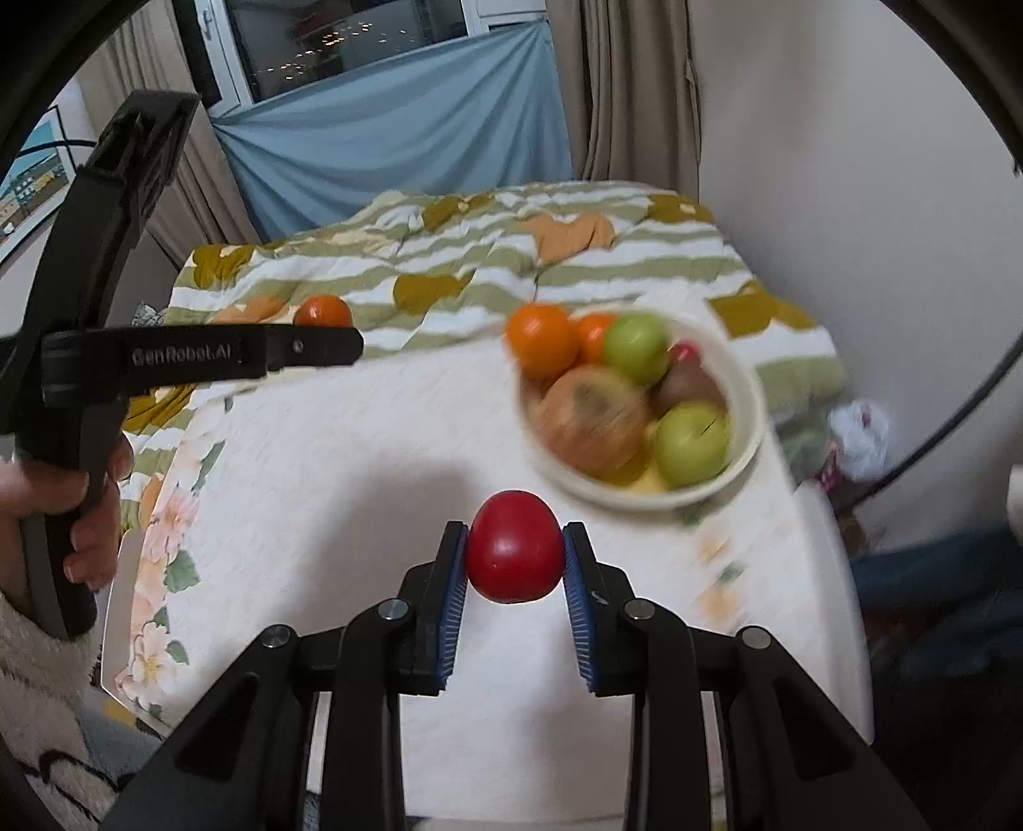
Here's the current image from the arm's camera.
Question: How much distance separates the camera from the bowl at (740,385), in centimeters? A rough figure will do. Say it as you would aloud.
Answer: twenty-eight centimetres

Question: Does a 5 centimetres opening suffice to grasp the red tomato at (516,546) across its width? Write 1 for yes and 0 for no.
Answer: 1

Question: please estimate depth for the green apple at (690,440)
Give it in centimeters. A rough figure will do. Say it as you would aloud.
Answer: twenty-three centimetres

